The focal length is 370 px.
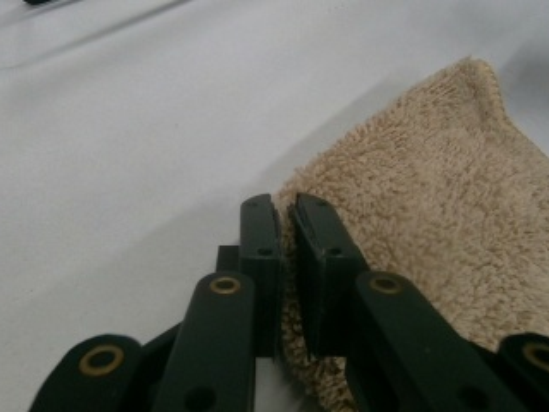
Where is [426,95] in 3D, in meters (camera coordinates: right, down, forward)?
(0.056, -0.041, 0.142)

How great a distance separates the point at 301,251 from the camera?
0.278 feet

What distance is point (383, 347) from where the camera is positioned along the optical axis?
5.7 cm

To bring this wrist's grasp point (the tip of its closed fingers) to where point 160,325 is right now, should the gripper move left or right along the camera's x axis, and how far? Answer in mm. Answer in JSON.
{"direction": "left", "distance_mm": 31}

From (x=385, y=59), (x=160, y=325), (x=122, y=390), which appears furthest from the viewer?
(x=385, y=59)

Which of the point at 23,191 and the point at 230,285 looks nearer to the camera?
the point at 230,285

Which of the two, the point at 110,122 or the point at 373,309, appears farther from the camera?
the point at 110,122

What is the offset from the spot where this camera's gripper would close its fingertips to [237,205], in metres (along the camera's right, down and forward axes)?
(-0.013, -0.007, 0.003)

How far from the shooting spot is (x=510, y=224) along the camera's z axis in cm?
11.6

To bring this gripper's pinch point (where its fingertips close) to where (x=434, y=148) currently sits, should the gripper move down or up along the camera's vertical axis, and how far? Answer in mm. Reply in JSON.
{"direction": "up", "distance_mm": 26}

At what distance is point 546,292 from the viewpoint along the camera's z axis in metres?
0.10

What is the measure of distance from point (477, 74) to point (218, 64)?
103 mm

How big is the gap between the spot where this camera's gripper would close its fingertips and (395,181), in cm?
3.7

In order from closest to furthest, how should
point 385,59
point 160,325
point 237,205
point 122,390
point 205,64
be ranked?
point 122,390
point 160,325
point 237,205
point 205,64
point 385,59

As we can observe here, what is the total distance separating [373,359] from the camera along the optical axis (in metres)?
0.07

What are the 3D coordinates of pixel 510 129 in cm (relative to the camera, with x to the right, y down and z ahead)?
(9.0, -2.9, 14.9)

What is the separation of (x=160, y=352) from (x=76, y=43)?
0.12 meters

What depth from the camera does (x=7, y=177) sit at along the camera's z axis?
9.9 centimetres

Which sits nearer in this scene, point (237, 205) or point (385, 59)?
point (237, 205)

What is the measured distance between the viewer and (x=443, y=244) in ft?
0.35

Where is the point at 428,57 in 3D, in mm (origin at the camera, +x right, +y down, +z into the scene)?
(72, -70, 180)

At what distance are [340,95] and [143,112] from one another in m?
0.08

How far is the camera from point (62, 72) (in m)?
0.12

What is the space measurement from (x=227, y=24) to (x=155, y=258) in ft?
0.34

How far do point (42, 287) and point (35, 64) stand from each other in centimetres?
7.7

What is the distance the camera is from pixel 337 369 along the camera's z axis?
3.17 inches

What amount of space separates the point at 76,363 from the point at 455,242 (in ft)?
0.32
